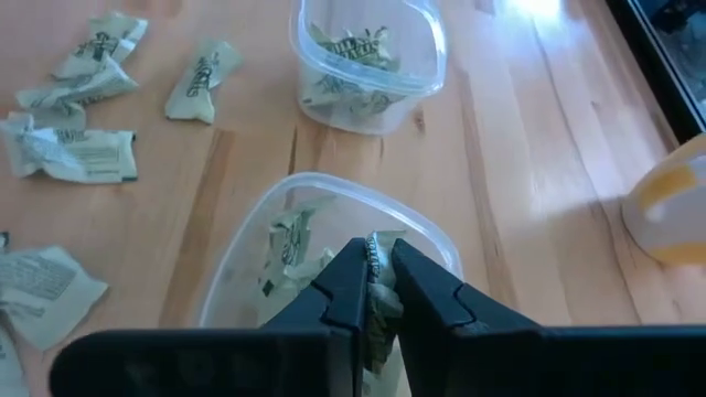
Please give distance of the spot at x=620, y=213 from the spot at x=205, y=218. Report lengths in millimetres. About 292 millimetres apart.
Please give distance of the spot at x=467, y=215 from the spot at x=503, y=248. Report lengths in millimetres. About 30 millimetres apart.
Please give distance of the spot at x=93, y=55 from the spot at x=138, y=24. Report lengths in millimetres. About 36 millimetres apart.
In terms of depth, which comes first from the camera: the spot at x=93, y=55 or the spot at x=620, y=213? The spot at x=93, y=55, by the look of it.
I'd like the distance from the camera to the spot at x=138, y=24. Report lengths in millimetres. 213 millimetres from the camera.
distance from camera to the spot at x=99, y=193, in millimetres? Estimated at 168 millimetres.
